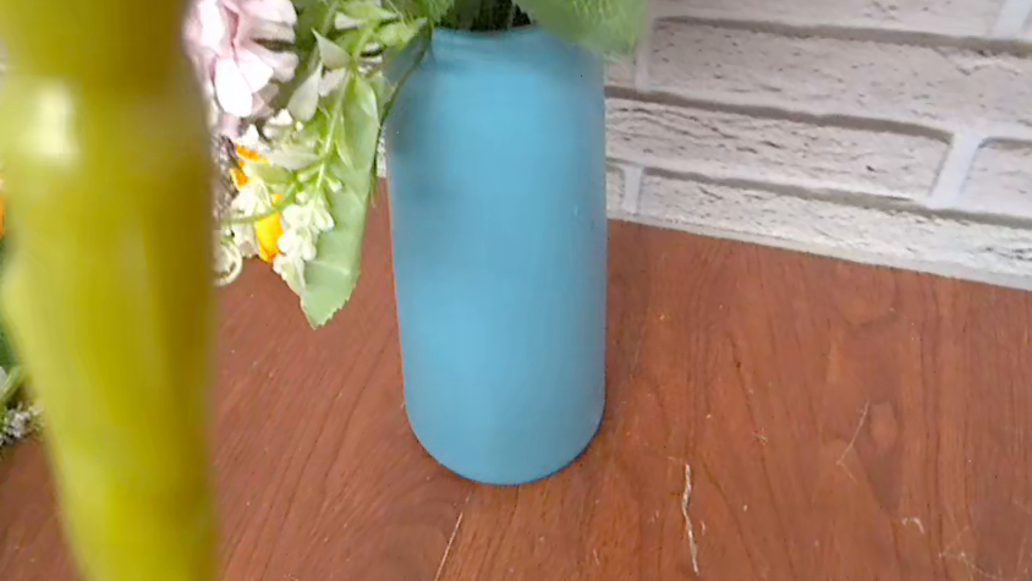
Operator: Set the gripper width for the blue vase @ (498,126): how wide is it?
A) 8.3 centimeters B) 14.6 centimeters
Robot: A) 8.3 centimeters
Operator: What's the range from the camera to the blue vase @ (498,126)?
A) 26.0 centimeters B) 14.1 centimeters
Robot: A) 26.0 centimeters
